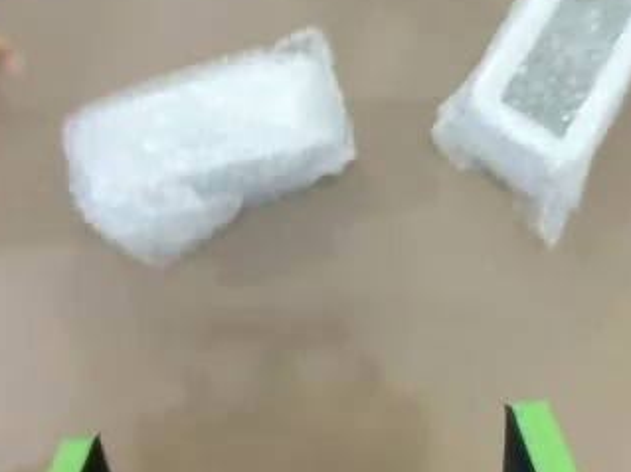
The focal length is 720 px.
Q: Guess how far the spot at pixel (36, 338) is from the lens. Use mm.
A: 418 mm
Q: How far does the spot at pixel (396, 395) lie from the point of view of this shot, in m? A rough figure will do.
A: 0.40 m
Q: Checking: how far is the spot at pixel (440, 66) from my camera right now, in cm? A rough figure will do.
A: 43 cm
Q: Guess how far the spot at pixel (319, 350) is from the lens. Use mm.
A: 410 mm
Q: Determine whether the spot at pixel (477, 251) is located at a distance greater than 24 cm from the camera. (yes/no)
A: yes
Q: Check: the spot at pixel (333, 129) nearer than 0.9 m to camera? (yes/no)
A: yes
